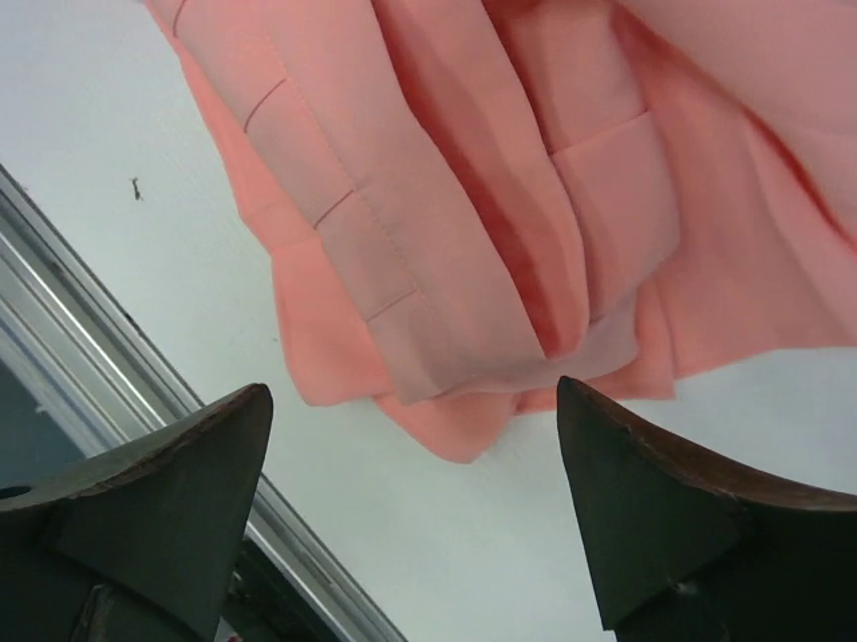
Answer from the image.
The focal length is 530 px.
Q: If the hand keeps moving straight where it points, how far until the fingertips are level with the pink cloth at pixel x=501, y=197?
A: ~6.2cm
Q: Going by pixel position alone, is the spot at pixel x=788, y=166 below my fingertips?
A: No
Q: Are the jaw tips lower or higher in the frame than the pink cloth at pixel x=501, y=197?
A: Lower
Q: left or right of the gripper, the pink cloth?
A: Right
